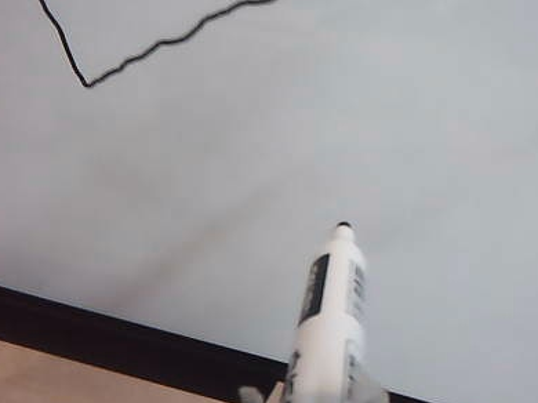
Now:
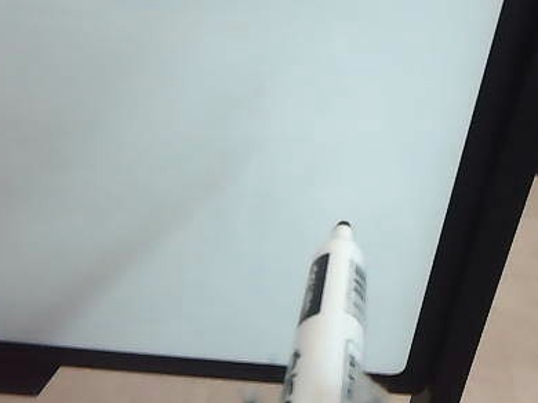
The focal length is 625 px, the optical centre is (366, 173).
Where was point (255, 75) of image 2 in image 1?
[535, 127]
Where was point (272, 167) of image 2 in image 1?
[531, 223]
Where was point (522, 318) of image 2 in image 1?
out of view
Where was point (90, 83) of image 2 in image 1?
[364, 120]
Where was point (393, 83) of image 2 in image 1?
out of view
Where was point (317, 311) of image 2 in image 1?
on the gripper
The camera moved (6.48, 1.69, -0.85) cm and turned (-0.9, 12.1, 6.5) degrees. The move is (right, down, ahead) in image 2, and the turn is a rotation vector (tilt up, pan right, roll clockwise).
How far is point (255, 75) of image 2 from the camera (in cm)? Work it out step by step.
Same point in image 1: (535, 127)
Lens distortion: small
With the camera's turn undone = (535, 127) rotated by (0.9, -12.1, -6.5) degrees = (393, 108)
Disparity in x = 393 - 255 = 138 px
Pixels from centre = 393 - 366 = 27 px
Depth = (focal length · move right - pixels from centre · move ahead) / disparity = (625 · 6.48 - 27 · (-0.85)) / 138 = (4050 - (-22.95)) / 138 = 4072.95 / 138 = 29.5 cm
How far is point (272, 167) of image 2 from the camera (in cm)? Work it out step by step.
Same point in image 1: (531, 223)
Lens distortion: small
With the camera's turn undone = (531, 223) rotated by (0.9, -12.1, -6.5) degrees = (399, 201)
Disparity in x = 399 - 272 = 127 px
Pixels from centre = 399 - 366 = 33 px
Depth = (focal length · move right - pixels from centre · move ahead) / disparity = (625 · 6.48 - 33 · (-0.85)) / 127 = (4050 - (-28.05)) / 127 = 4078.05 / 127 = 32.1 cm
